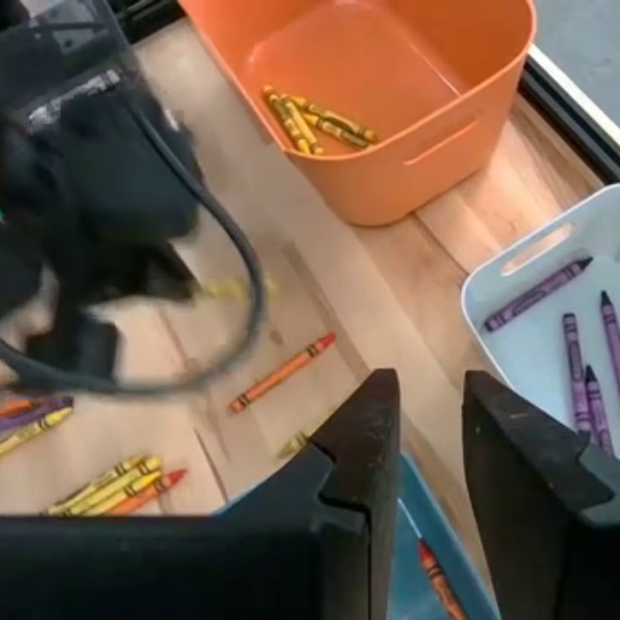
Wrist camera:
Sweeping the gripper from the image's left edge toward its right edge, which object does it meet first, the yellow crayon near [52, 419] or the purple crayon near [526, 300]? The yellow crayon.
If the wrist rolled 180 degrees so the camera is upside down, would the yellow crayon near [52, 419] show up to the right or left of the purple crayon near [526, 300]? Right.
